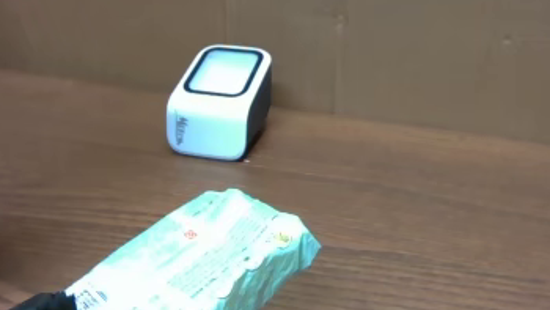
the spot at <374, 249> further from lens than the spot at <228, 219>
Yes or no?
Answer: Yes
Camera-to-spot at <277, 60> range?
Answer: 64.6 cm or so.
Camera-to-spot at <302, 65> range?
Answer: 63.6 cm or so.
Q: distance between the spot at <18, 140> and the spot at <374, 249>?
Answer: 41.7 cm
